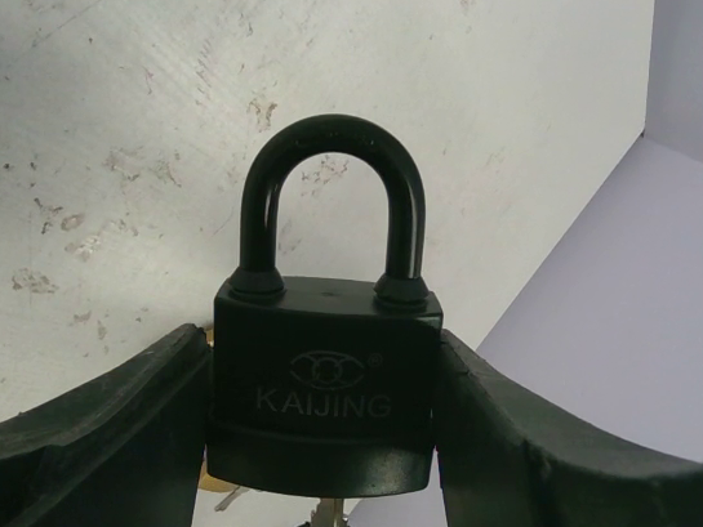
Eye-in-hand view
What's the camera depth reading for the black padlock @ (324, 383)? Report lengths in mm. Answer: From where the picture was taken, the black padlock @ (324, 383) is about 124 millimetres away.
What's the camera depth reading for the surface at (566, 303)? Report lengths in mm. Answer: From where the picture was taken, the surface at (566, 303) is about 813 millimetres away.
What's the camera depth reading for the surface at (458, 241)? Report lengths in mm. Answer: From where the picture was taken, the surface at (458, 241) is about 539 millimetres away.
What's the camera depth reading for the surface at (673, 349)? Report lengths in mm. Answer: From where the picture was taken, the surface at (673, 349) is about 744 millimetres away.
